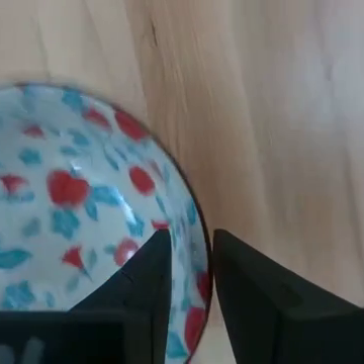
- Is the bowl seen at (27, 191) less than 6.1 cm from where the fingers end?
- no
